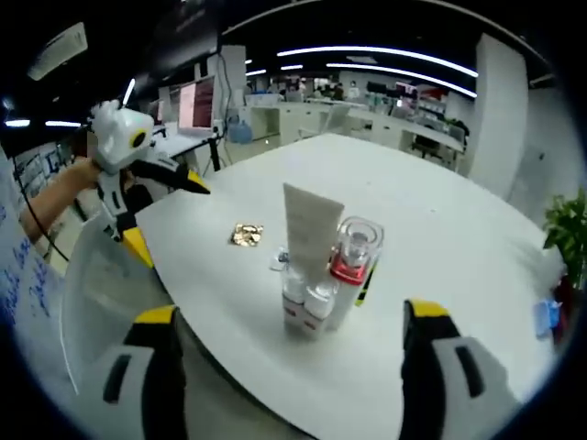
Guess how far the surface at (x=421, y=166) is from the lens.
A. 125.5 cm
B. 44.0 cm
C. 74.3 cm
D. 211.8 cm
C.
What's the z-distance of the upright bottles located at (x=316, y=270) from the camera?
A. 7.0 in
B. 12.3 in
A.
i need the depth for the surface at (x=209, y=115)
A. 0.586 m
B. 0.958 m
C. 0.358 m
A.
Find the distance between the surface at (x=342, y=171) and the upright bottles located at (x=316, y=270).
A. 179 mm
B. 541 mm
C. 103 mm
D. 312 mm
B.
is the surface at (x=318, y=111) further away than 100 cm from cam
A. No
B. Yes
B.
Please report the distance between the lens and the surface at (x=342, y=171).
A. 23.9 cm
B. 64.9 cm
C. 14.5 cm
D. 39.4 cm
B.
